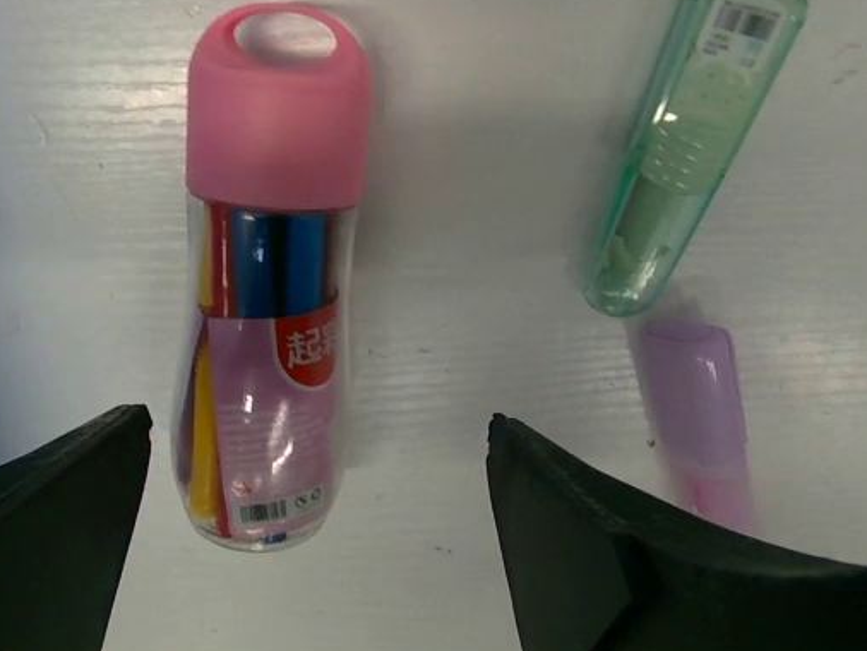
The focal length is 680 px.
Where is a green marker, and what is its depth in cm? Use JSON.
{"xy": [739, 19], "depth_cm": 15.1}
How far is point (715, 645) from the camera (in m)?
0.06
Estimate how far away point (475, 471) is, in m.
0.22
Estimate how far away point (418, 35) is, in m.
0.17
